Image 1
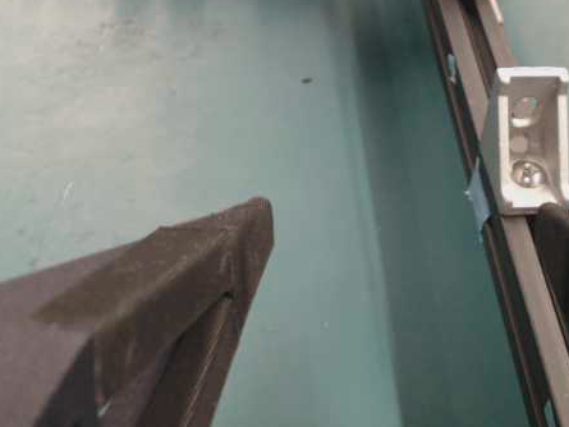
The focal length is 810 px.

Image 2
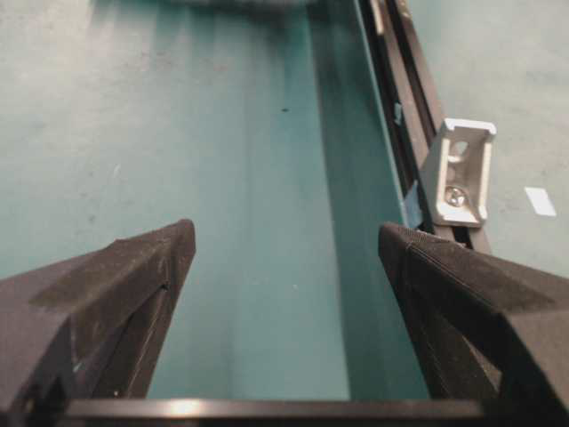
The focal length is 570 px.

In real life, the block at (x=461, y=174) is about 39 millimetres long.
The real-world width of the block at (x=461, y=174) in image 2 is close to 26 millimetres.
